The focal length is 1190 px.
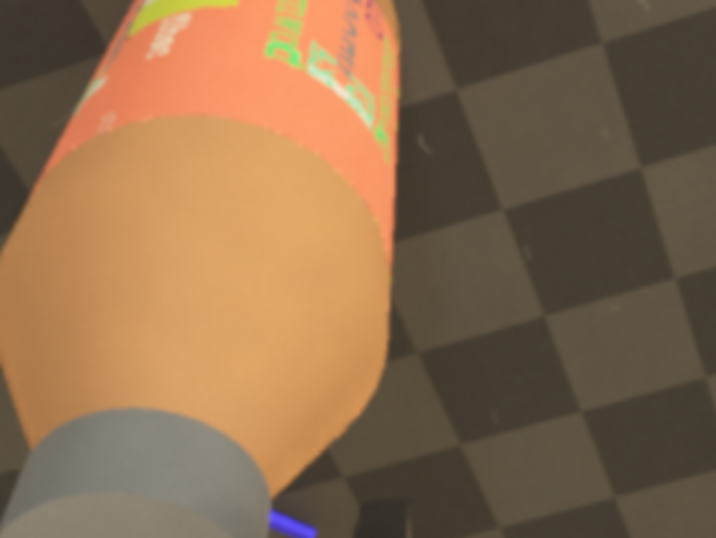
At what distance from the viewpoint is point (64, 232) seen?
0.524 feet

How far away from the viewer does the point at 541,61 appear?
258mm

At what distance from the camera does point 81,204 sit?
16.0cm

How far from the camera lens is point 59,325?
154mm

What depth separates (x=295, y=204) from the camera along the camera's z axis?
0.161 m

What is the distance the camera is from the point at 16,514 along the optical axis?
0.135 meters

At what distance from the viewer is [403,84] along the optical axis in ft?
0.864

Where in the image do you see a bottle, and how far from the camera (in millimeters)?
(197, 292), 152 millimeters
